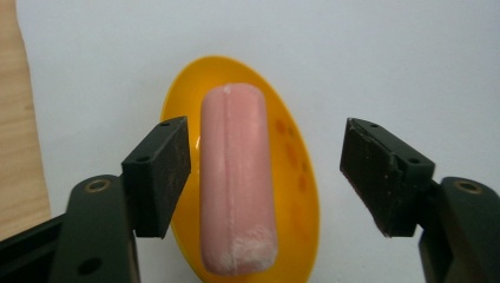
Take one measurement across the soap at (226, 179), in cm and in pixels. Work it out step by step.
Real size ≈ 2.8 cm
Edge pixels: (201, 182), (271, 176)
Size in the image = √((271 - 201)² + (182 - 176)²) = 70 px
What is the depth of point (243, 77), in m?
0.15
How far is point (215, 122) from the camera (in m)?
0.11
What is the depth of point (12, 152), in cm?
16.5
